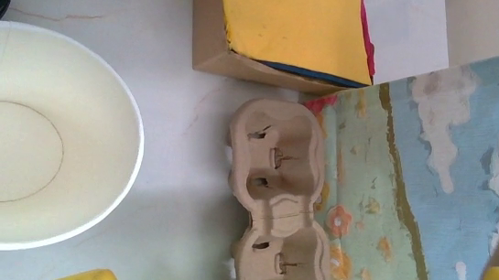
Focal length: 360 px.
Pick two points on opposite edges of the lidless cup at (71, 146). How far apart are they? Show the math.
Actual span ≈ 8.3 cm
Edge pixels: (71, 38), (71, 236)
Span in the image = 236 - 38 = 198 px
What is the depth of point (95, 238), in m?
0.27
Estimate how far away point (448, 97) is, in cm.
29.8
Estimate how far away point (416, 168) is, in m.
0.31
